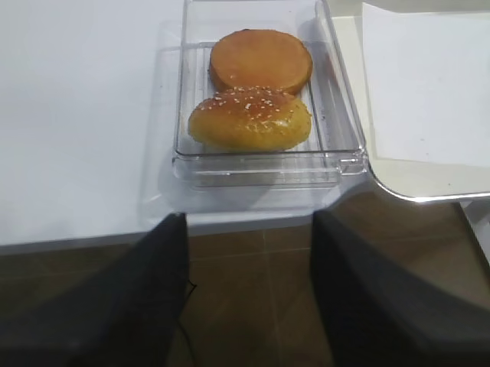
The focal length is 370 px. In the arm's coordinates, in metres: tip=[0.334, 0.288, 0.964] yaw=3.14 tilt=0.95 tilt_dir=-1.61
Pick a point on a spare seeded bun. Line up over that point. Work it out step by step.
Spare seeded bun: pixel (251, 118)
Going straight down, the gripper lands at: (234, 331)
Gap right in the picture ~ 0.008 m
Gap up in the picture ~ 0.122 m
Picture right, in the arm's axes = (cos(yaw), sin(yaw)) = (cos(3.14), sin(3.14)) = (-1.000, 0.002)
Picture up, in the arm's axes = (-sin(yaw), cos(yaw)) = (-0.002, -1.000)
Move = gap right * picture right + gap up * picture up = 0.008 * (-1.000, 0.002) + 0.122 * (-0.002, -1.000) = (-0.008, -0.122) m
Goal = tip + move = (0.334, 0.288) + (-0.008, -0.122) = (0.326, 0.166) m
Length of the move = sqrt((-0.008)**2 + (-0.122)**2) = 0.122 m
Lined up before the move (within 0.02 m)? 0.122 >= 0.02, so no
